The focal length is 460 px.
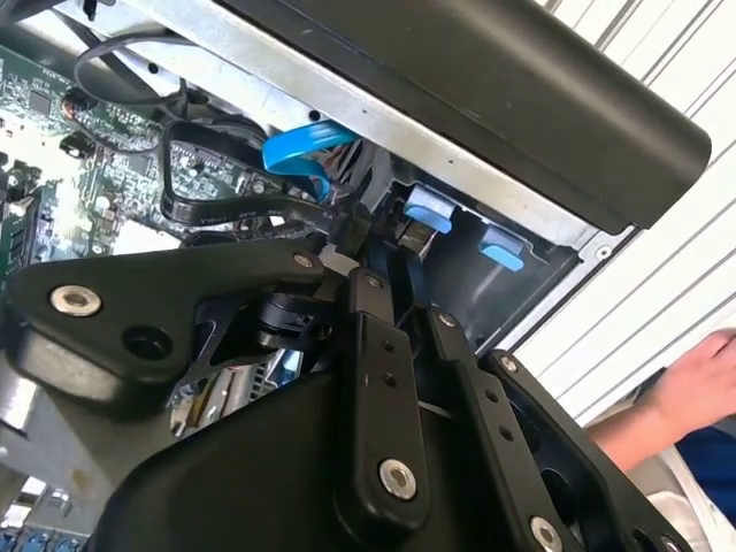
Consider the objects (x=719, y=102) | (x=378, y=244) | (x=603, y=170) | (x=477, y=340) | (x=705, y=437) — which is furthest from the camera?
(x=705, y=437)

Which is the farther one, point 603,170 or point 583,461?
point 603,170

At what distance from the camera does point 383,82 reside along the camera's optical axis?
117 mm

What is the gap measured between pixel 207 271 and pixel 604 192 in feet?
0.373

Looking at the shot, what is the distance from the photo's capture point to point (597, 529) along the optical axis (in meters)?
0.083

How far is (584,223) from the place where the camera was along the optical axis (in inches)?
5.59

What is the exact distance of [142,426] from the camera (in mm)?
68

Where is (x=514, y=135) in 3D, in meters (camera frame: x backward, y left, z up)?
(-0.125, -0.041, 0.038)

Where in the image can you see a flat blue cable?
[301, 150]

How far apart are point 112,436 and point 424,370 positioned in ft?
0.229

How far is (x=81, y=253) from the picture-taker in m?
0.321

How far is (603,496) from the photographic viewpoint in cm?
8.6

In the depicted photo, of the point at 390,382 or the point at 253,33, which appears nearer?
the point at 390,382

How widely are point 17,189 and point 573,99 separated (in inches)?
12.78

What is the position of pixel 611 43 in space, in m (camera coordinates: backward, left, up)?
(-0.264, -0.144, 0.135)

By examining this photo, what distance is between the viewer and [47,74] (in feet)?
0.831

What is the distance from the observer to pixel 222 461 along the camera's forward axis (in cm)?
6.3

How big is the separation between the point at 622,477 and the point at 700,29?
0.933 ft
